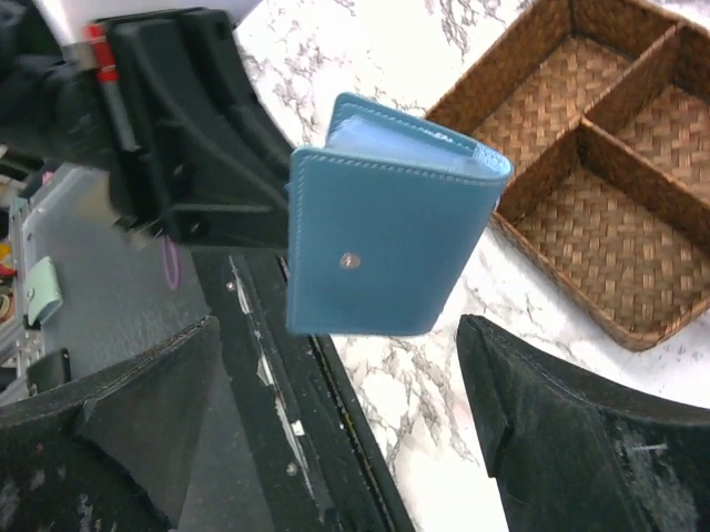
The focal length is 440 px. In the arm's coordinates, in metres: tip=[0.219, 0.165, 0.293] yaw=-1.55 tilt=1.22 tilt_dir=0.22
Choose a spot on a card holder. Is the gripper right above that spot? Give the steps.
Card holder: pixel (393, 202)
Spot straight below the gripper: (504, 372)
Offset right in the image ≈ 0.019 m (measured parallel to the ground, though from here the point appears left of the landing spot)
Offset up in the image ≈ 0.044 m
Image right, in the arm's axes = (cos(yaw), sin(yaw)) = (cos(-1.55), sin(-1.55)) = (0.021, -1.000)
Image up, in the arm's axes = (-sin(yaw), cos(yaw)) = (1.000, 0.021)
Move = offset right * image right + offset up * image up = 0.019 * (0.021, -1.000) + 0.044 * (1.000, 0.021) = (0.044, -0.018) m
Target = tip + move = (0.219, 0.165) + (0.044, -0.018) = (0.263, 0.147) m
Distance to move = sqrt(0.044^2 + (-0.018)^2) = 0.048 m
Lined up (within 0.02 m)? 0.048 >= 0.02, so no
